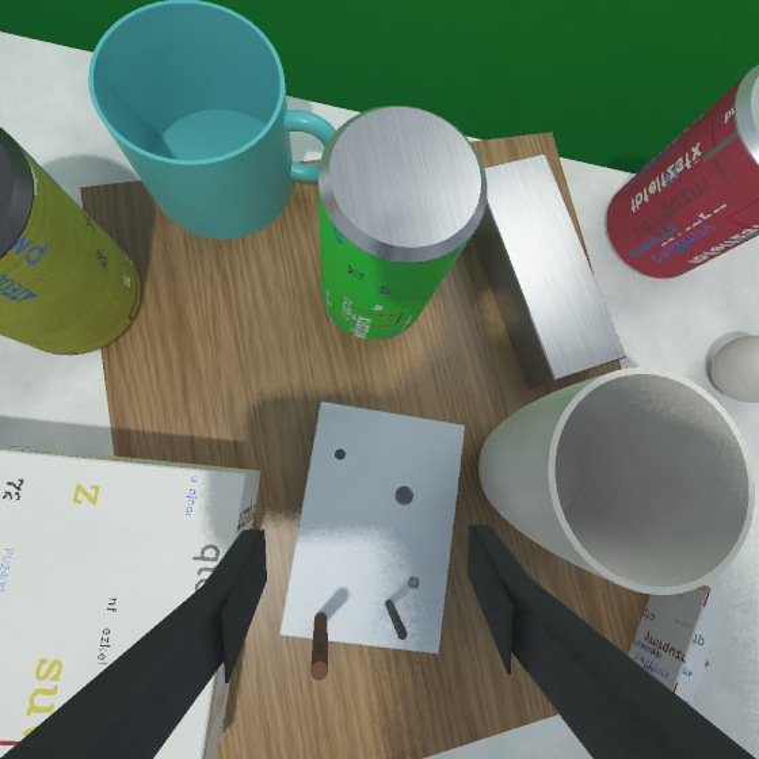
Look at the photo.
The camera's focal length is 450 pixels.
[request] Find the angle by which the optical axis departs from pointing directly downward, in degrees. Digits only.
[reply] 12
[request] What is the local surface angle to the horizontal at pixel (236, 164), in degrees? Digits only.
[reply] 90
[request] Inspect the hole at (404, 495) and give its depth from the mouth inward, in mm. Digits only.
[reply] 13
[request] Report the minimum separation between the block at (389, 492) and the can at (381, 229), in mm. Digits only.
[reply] 45
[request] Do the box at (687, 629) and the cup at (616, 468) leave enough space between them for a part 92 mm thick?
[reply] no
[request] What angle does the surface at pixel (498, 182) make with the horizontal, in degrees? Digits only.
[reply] 0
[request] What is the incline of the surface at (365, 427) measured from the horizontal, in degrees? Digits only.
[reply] 0
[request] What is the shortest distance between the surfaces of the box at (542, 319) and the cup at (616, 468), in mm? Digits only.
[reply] 11
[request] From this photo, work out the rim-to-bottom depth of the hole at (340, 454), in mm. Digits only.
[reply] 9
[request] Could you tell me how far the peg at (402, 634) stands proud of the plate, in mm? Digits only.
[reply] 42
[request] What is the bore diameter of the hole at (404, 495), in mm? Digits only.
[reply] 10
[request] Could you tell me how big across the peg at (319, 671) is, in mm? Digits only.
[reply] 7
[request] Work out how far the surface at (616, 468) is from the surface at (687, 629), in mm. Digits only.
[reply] 90
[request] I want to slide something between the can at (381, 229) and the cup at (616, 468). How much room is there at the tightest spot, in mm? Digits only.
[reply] 73
